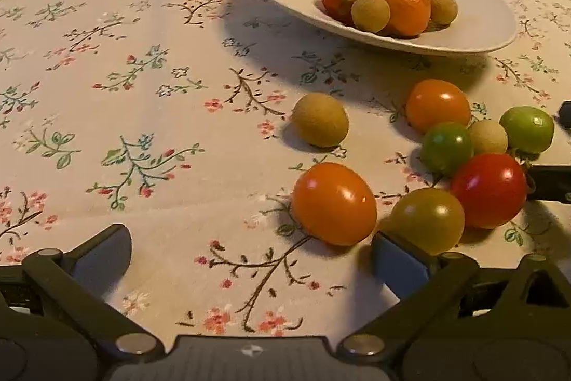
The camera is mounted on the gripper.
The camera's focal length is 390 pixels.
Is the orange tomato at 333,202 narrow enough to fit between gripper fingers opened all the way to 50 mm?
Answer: yep
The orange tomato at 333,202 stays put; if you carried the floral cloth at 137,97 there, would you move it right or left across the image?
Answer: right
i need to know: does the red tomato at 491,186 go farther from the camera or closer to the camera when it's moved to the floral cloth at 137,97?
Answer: farther
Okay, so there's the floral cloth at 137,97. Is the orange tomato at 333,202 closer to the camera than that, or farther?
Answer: closer
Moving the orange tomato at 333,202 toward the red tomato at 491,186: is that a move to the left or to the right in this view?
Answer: right
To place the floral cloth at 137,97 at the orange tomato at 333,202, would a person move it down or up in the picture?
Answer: down
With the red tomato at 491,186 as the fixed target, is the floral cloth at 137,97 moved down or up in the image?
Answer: down
